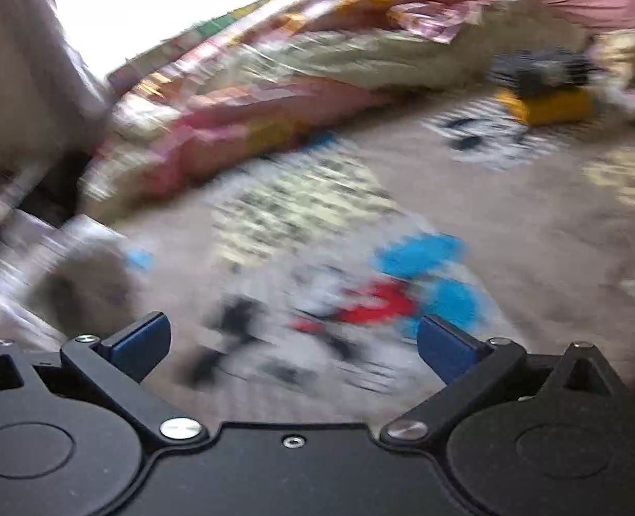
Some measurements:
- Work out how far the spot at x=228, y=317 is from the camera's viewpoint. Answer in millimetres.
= 509
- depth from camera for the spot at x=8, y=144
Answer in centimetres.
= 154.2
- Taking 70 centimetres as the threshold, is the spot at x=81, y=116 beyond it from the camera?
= Yep
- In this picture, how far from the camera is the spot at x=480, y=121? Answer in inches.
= 27.5
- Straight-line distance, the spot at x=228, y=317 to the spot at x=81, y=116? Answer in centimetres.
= 158.2
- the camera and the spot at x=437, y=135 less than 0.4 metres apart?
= Nope
